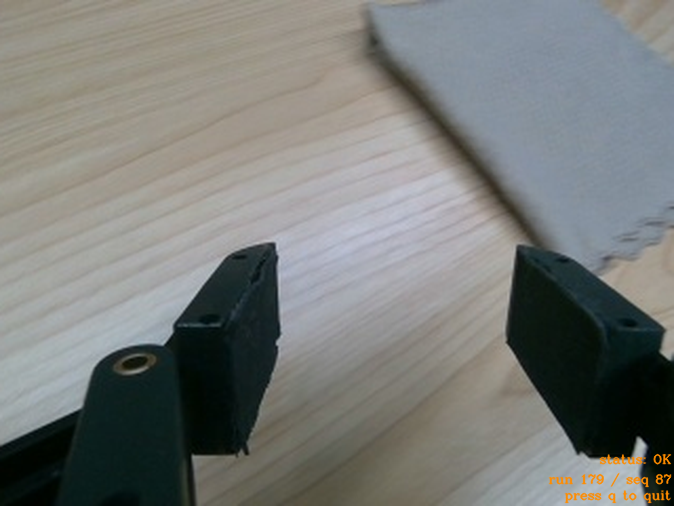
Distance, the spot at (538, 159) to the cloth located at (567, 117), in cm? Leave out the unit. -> 3.0
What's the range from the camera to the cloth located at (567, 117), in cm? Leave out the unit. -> 18.0
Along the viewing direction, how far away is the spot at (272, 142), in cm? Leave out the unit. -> 15.9
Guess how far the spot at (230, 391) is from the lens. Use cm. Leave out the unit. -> 7.1
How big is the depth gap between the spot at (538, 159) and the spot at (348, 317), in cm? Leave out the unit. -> 3.7
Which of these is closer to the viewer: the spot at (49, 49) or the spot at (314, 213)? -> spot at (314, 213)
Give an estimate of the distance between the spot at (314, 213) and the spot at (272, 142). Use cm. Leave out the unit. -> 3.3
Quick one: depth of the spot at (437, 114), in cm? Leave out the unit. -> 17.4
